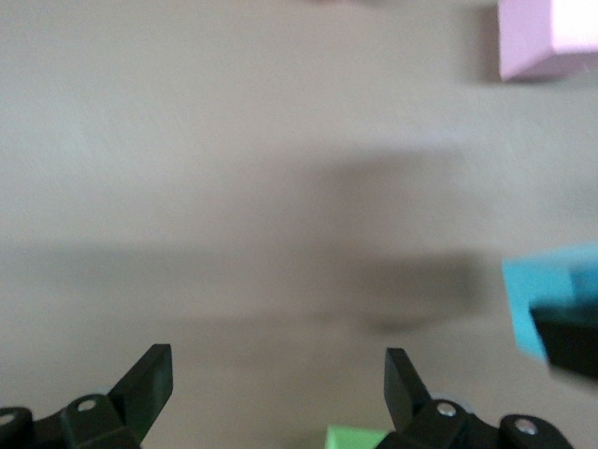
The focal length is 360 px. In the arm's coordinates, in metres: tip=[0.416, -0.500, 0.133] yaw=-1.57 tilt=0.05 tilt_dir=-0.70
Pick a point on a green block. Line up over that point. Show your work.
Green block: at (357, 436)
Going straight down, the gripper lands at: (284, 295)
Gap right in the picture ≈ 0.059 m
Gap up in the picture ≈ -0.121 m
Picture right, in the arm's axes = (cos(yaw), sin(yaw)) = (cos(-1.57), sin(-1.57)) = (0.001, -1.000)
Picture up, in the arm's axes = (-sin(yaw), cos(yaw)) = (1.000, 0.001)
Move = gap right × picture right + gap up × picture up = 0.059 × (0.001, -1.000) + (-0.121) × (1.000, 0.001) = (-0.121, -0.059) m
Target = tip + move = (0.416, -0.500) + (-0.121, -0.059) = (0.295, -0.559) m
Distance to move = √((-0.121)² + (-0.059)²) = 0.135 m
Lined up before the move (within 0.02 m)? 0.135 ≥ 0.02, so no
